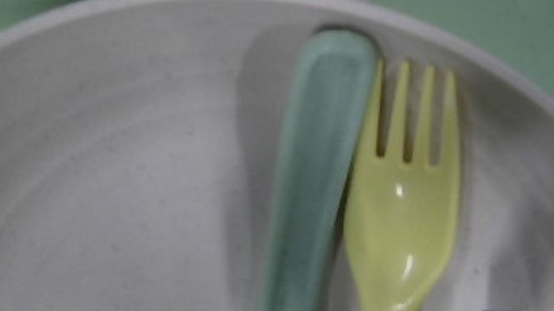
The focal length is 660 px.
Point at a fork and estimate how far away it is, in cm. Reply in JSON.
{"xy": [402, 194], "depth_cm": 14.1}
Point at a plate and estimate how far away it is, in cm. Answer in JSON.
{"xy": [85, 160], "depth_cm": 14.6}
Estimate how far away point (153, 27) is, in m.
0.128
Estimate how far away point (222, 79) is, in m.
0.142
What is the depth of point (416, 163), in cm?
14.0
